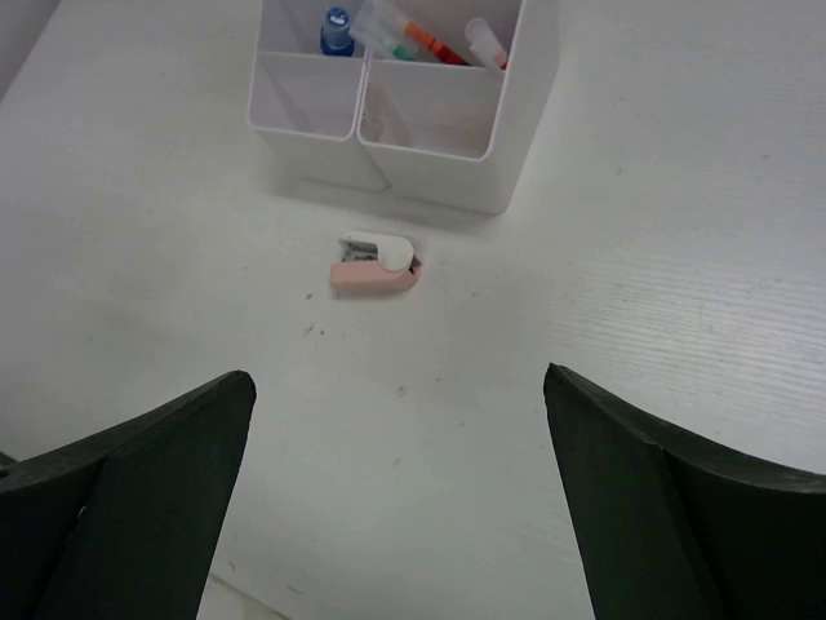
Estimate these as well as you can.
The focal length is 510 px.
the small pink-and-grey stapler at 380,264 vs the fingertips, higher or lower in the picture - Higher
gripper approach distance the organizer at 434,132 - 259 mm
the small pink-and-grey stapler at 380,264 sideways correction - Left 18 mm
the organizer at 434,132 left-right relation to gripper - Right
